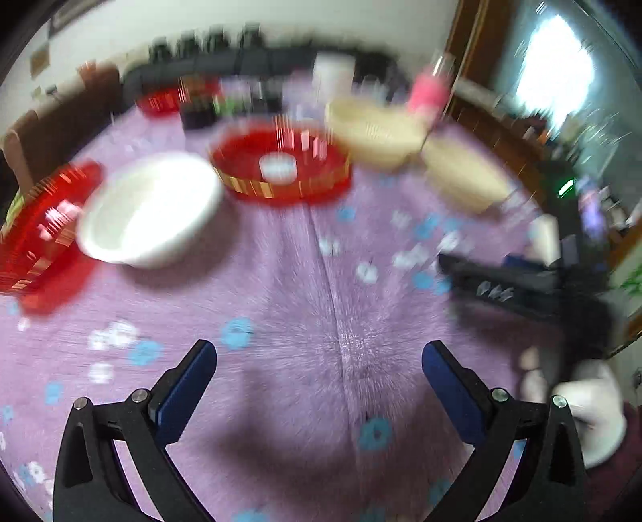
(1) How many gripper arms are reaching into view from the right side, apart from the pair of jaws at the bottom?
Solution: One
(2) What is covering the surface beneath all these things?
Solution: A shiny purple cloth with a pattern of small blue and white flowers.
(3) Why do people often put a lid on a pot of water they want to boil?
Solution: To trap heat so it boils faster
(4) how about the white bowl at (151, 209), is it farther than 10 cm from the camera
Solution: yes
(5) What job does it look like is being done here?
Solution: Handling or sorting tableware, perhaps
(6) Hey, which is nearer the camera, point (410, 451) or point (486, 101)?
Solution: point (410, 451)
